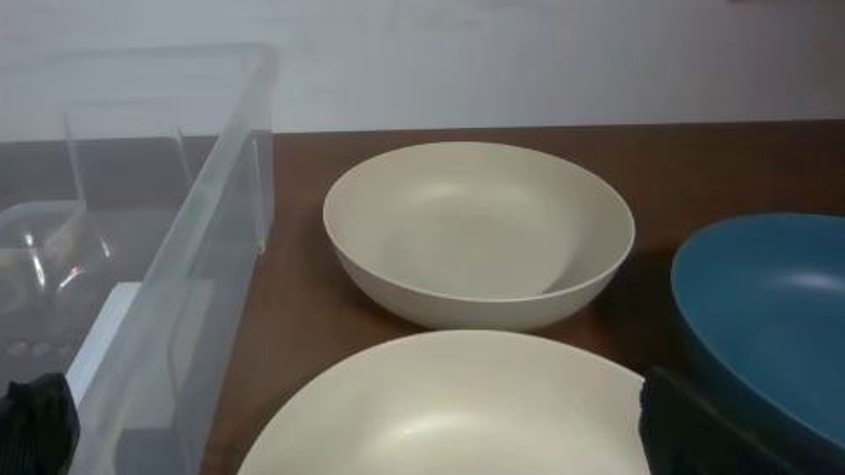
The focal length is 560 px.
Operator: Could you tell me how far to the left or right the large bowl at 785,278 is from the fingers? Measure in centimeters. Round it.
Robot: Right by 28 cm.
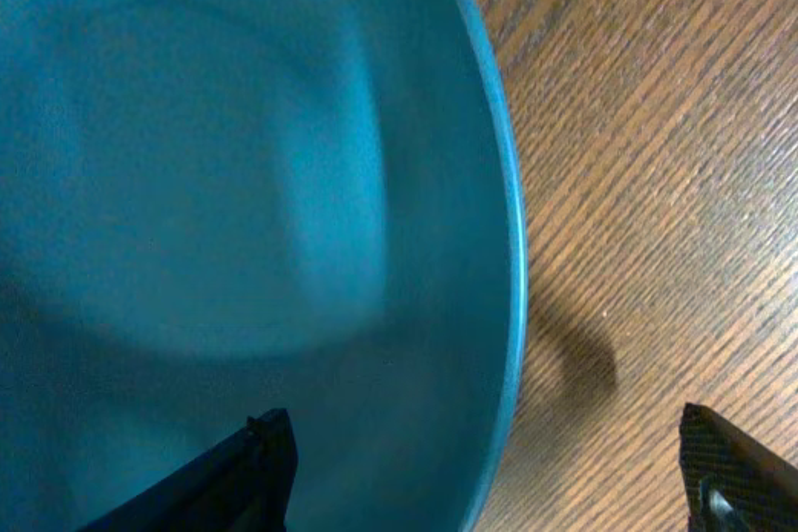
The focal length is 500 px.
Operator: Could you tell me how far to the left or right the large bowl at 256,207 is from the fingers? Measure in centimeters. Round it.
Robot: Left by 6 cm.
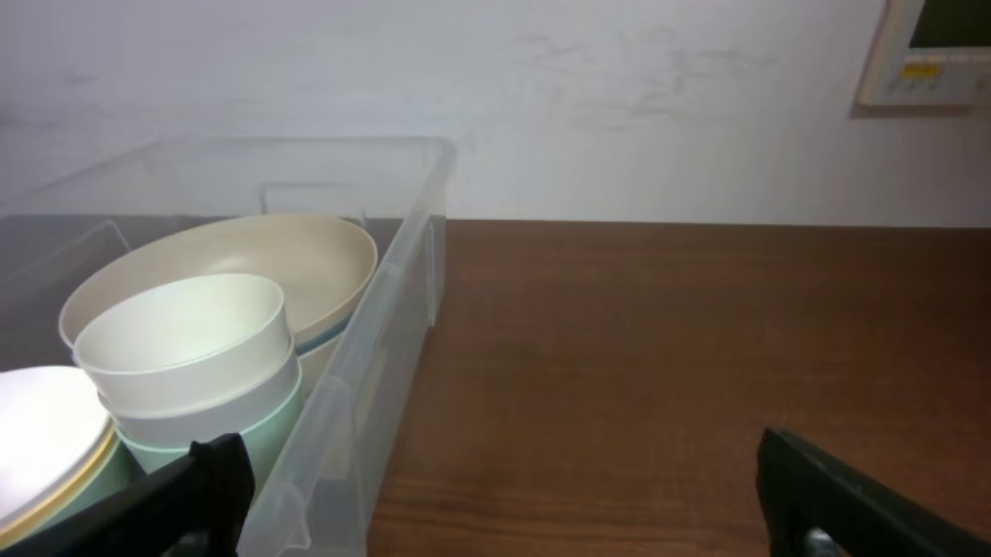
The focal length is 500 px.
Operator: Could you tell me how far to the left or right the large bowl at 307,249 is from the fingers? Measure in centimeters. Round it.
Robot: Left by 16 cm.
